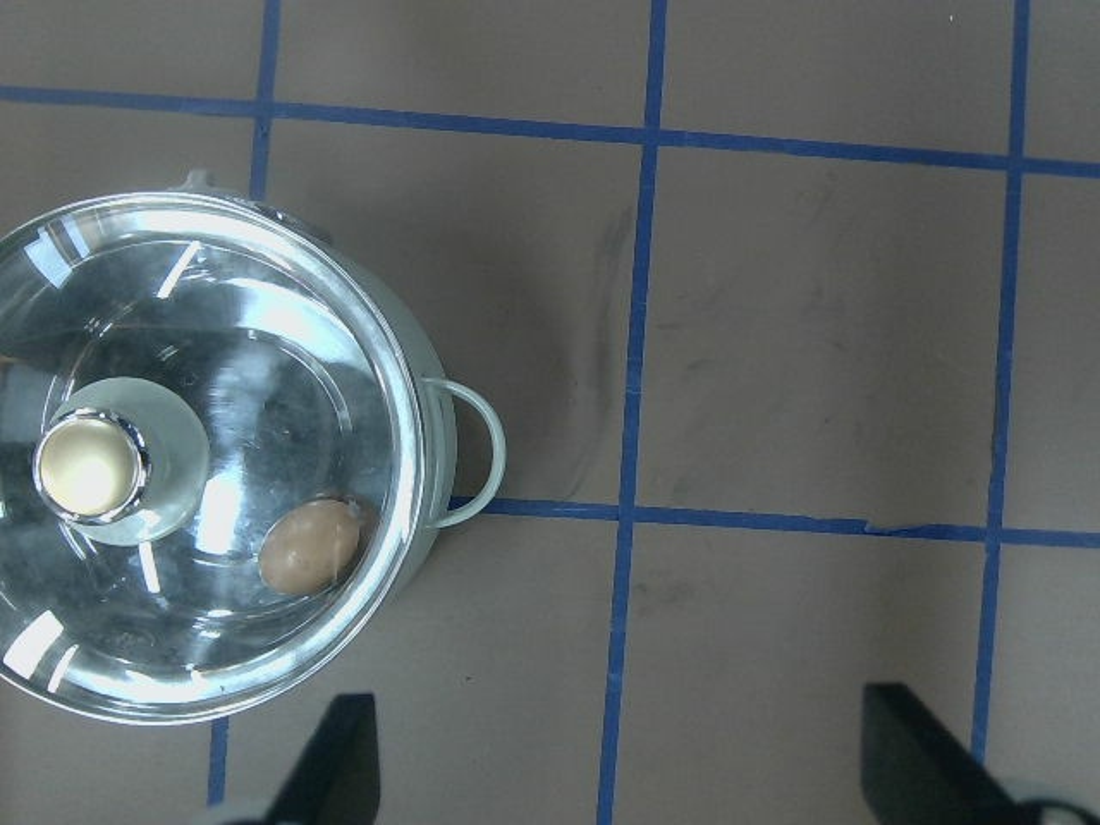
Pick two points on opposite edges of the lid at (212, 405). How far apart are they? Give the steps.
True size ≈ 23.7 cm
Edge pixels: (212, 195), (212, 715)
Apparent size = 715 - 195 = 520 px
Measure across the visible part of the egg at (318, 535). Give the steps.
True size ≈ 5.5 cm
Edge pixels: (277, 590), (343, 502)
Apparent size = sqrt((343 - 277)^2 + (590 - 502)^2) = 110 px
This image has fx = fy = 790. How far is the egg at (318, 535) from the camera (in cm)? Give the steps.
Distance = focal length * true size / apparent size = 790 * 5.5 / 110 = 39.5 cm
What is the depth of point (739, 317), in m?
0.501
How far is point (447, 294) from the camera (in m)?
0.496
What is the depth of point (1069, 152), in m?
0.507
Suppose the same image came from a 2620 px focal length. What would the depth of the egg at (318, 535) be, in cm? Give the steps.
Distance = focal length * true size / apparent size = 2620 * 5.5 / 110 = 131.0 cm
